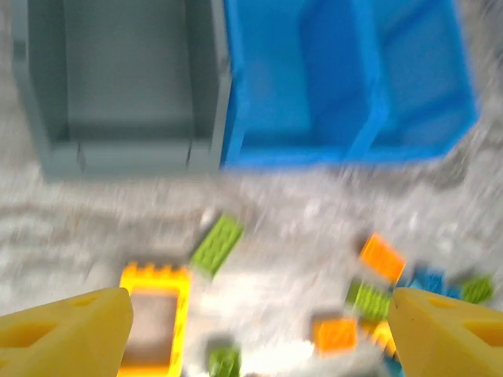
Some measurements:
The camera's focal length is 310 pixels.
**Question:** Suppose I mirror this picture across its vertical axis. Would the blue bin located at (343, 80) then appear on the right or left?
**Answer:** left

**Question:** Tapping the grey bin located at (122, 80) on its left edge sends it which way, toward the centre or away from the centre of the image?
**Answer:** toward the centre

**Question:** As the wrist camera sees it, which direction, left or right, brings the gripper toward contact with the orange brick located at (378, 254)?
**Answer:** right

